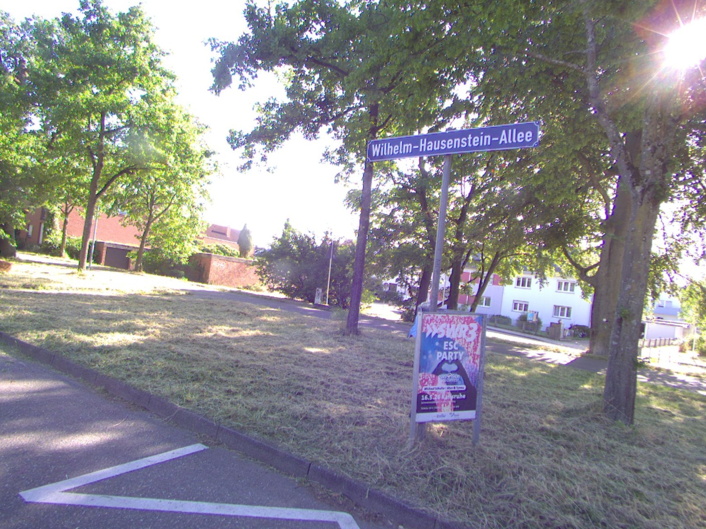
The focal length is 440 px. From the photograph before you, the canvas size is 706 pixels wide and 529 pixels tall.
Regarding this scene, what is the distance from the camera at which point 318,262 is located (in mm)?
23971

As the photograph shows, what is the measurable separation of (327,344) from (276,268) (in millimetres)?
14032

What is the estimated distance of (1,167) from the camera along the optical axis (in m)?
18.2

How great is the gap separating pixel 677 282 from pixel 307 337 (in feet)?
60.1

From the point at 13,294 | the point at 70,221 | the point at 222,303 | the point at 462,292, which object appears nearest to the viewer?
the point at 13,294

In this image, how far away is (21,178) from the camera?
748 inches

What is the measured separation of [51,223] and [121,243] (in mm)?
7163

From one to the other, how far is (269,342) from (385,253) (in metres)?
21.8

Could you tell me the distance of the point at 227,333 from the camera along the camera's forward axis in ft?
27.7

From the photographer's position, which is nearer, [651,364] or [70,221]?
[651,364]

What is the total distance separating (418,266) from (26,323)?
17.3 metres

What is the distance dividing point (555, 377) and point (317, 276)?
17.0 metres

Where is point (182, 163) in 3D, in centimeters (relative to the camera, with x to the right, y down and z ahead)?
(-688, -390, 1733)

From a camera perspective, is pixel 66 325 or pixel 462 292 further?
pixel 462 292

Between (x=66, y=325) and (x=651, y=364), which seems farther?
(x=66, y=325)

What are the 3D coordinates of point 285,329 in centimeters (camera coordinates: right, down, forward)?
(-161, 149, 1027)

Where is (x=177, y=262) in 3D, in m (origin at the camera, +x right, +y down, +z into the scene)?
(-12.28, -0.11, 29.79)

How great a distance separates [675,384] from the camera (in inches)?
424

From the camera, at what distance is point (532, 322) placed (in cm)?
3933

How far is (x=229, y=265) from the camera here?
32117mm

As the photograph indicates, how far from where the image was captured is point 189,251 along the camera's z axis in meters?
29.0

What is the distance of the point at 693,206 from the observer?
15.9 metres

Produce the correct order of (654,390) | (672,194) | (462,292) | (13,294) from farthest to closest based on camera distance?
(462,292), (13,294), (654,390), (672,194)
